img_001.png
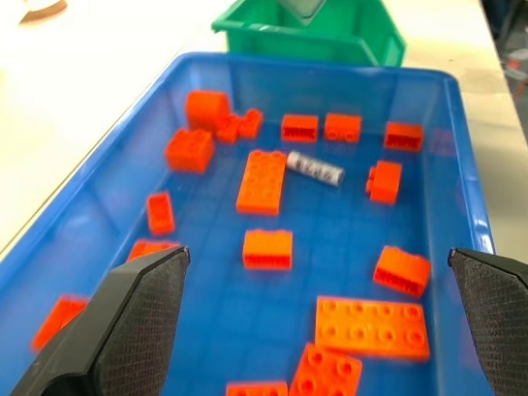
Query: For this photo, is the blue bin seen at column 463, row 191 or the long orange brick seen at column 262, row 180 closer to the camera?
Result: The blue bin, by the look of it.
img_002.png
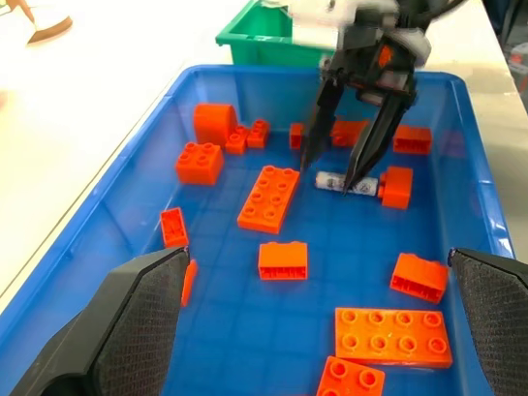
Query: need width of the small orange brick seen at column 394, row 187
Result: 23 millimeters, roughly.
